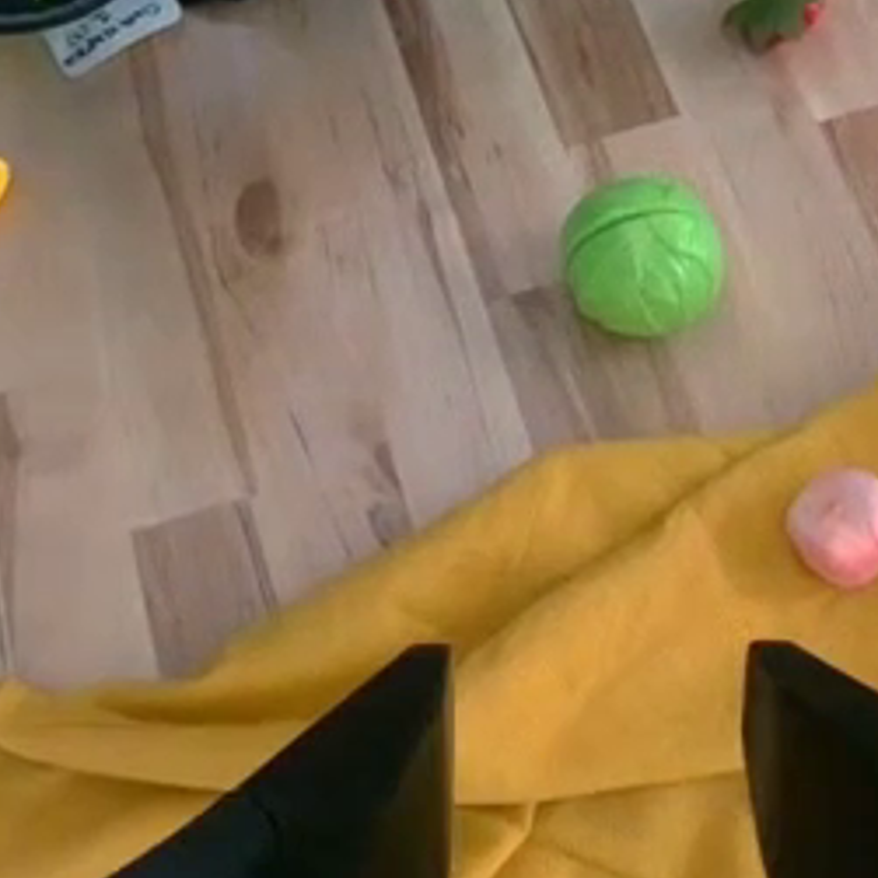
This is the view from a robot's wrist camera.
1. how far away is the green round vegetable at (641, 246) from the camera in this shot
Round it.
approximately 34 cm
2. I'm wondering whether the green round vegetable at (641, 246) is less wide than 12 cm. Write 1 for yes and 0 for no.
1
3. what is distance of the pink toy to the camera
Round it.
approximately 31 cm
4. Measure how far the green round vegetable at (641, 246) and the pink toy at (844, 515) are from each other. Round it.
approximately 10 cm
